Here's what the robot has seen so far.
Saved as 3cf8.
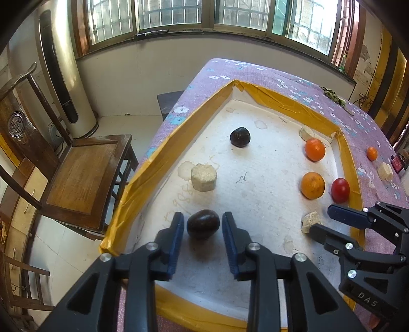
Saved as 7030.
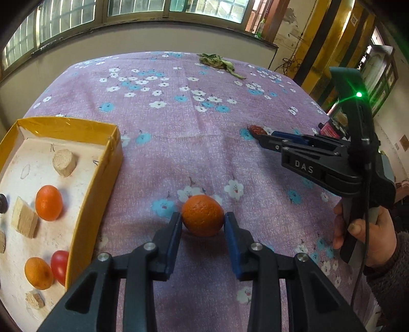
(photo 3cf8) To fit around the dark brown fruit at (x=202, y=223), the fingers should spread 1.1 inches.
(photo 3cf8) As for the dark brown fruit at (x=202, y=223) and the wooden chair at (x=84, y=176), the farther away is the wooden chair.
